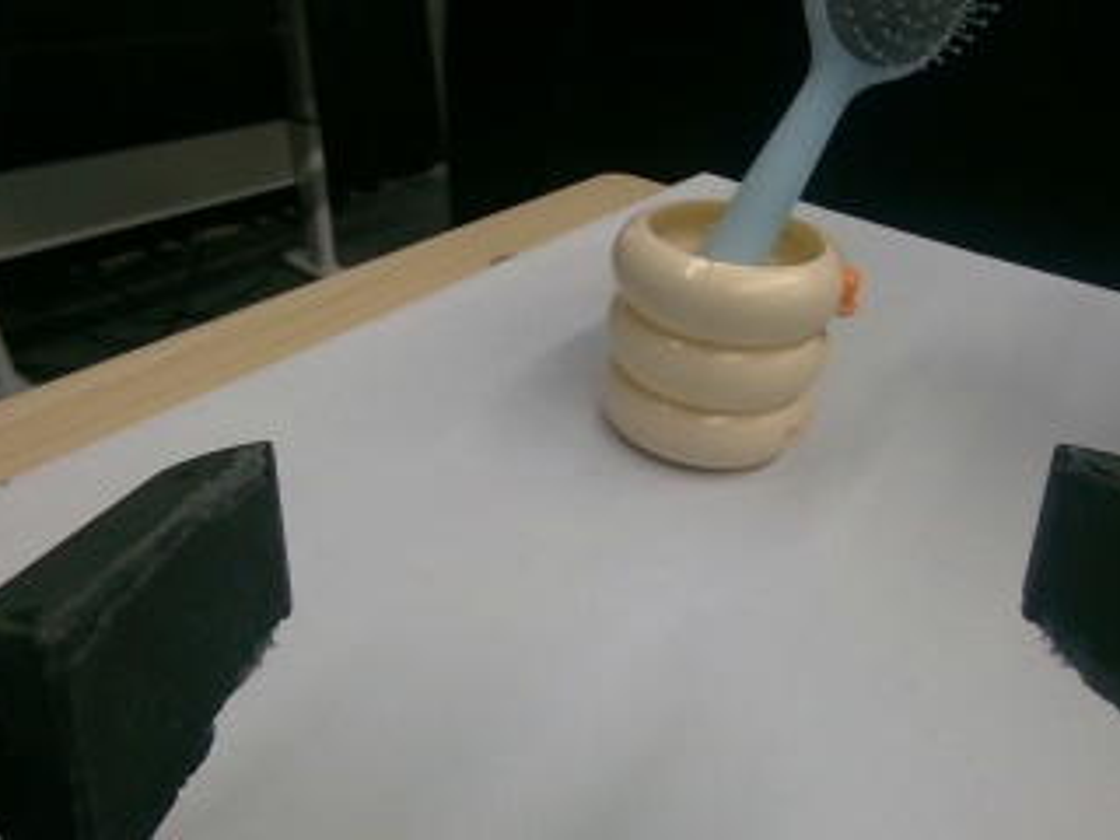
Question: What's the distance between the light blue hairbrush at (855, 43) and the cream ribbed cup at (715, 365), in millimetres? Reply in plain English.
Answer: It's about 135 mm.

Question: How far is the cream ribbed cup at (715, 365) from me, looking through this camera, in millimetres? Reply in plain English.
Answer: 318 mm or so.

